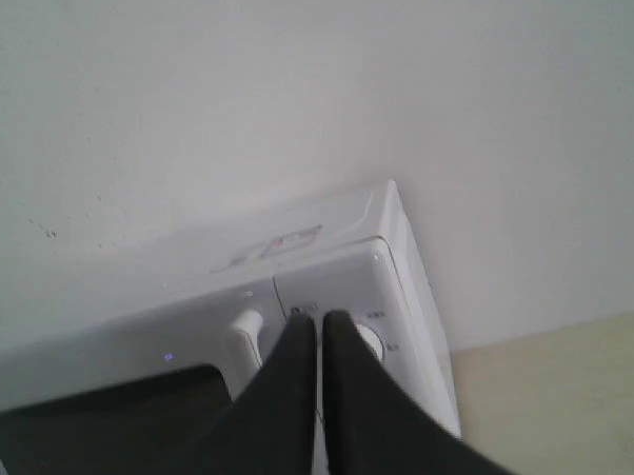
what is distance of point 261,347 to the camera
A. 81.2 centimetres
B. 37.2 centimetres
B
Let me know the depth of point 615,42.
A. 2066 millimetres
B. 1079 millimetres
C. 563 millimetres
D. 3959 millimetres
C
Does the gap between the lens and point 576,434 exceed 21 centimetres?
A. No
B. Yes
B
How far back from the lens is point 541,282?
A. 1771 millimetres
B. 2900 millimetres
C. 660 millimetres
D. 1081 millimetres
C
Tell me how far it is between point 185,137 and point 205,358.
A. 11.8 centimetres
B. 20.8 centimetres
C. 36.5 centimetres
C
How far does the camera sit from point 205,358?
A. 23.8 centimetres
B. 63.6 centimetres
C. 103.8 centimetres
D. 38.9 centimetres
D
